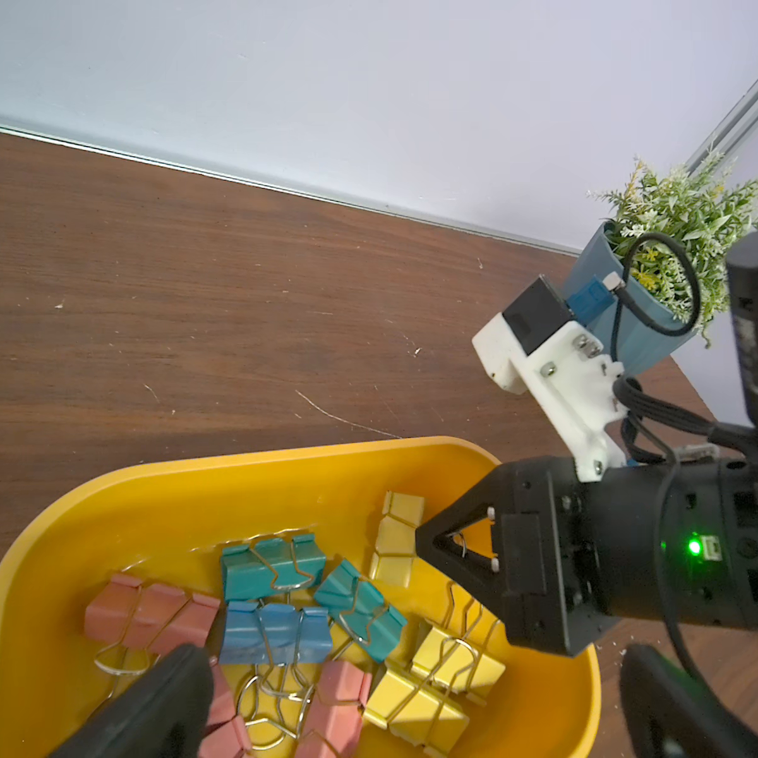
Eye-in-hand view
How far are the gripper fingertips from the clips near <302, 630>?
I estimate 14.7 cm.
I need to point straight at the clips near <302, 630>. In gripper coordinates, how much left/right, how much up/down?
Move 5.5 cm left and 10.5 cm down.
